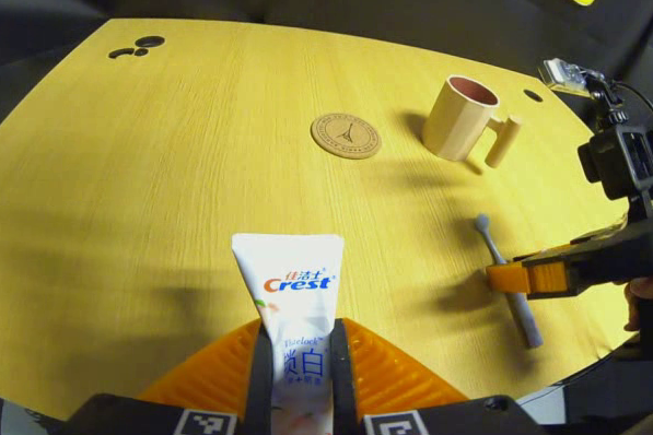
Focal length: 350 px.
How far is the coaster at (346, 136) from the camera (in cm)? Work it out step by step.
True size: about 9.6 cm
Edge pixels: (311, 129), (381, 143)
Apparent size = sqrt((381 - 311)^2 + (143 - 129)^2) = 71 px
Distance from the camera = focal length * true size / apparent size = 350 * 9.6 / 71 = 47.3 cm
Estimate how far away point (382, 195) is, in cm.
38.9
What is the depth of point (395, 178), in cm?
41.5
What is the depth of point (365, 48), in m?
0.69
